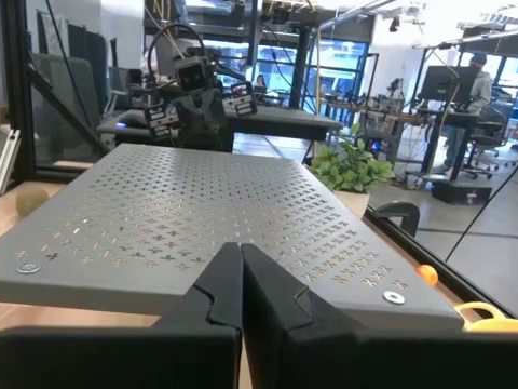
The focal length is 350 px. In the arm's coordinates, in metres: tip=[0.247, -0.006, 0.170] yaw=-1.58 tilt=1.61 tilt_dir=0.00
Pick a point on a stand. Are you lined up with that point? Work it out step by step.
Stand: at (192, 205)
Going straight down, the gripper lands at: (229, 358)
Offset right in the picture ≈ -0.021 m
Offset up in the picture ≈ 0.147 m
Picture right, in the arm's axes = (cos(yaw), sin(yaw)) = (cos(-1.58), sin(-1.58)) = (-0.009, -1.000)
Picture up, in the arm's axes = (-sin(yaw), cos(yaw)) = (1.000, -0.009)
Move = offset right * picture right + offset up * picture up = -0.021 * (-0.009, -1.000) + 0.147 * (1.000, -0.009) = (0.147, 0.020) m
New position = tip + move = (0.247, -0.006) + (0.147, 0.020) = (0.394, 0.014) m
Distance to move = sqrt(0.147^2 + 0.020^2) = 0.148 m
Lined up (within 0.02 m)? 0.148 >= 0.02, so no
